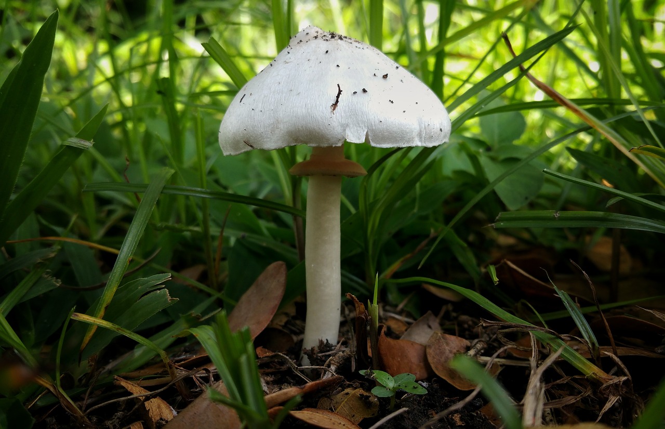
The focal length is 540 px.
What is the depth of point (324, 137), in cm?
15.1
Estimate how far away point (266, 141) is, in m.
0.156
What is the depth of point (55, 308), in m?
0.196
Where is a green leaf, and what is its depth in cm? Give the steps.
Pixel: (128, 247)
Endpoints: (82, 350), (164, 168)
Apparent span = √((164 - 82)² + (350 - 168)²) = 200 px
Actual span ≈ 6.4 cm
Depth = focal length · actual span / apparent span = 540 · 6.4 / 200 = 17.3 cm
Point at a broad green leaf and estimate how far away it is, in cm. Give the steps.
Pixel: (514, 319)
Endpoints: (390, 278), (608, 376)
Apparent span = √((608 - 390)² + (376 - 278)²) = 239 px
Actual span ≈ 6.9 cm
Depth = focal length · actual span / apparent span = 540 · 6.9 / 239 = 15.6 cm
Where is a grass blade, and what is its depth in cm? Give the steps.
Pixel: (195, 193)
Endpoints: (87, 185), (303, 211)
Apparent span = √((303 - 87)² + (211 - 185)²) = 218 px
Actual span ≈ 7.6 cm
Depth = focal length · actual span / apparent span = 540 · 7.6 / 218 = 18.8 cm
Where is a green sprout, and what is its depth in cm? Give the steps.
Pixel: (393, 384)
Endpoints: (358, 371), (426, 390)
Apparent span = √((426 - 358)² + (390 - 371)²) = 71 px
Actual span ≈ 2.0 cm
Depth = focal length · actual span / apparent span = 540 · 2.0 / 71 = 15.2 cm
